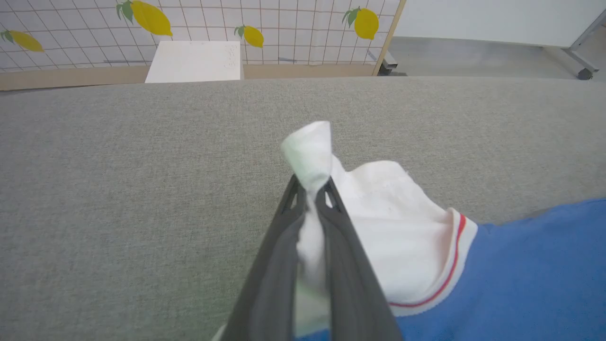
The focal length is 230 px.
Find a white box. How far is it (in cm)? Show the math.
Location: (194, 62)
Edges: (152, 62), (242, 60)
Size in pixels = √((242 − 152)² + (62 − 60)²) = 90 px
True size ≈ 23.1 cm
Depth = focal length × true size ÷ size in pixels = 230 × 23.1 ÷ 90 = 59.0 cm
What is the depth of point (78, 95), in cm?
20.9
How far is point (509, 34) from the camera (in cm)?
97.4
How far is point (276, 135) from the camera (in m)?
0.19
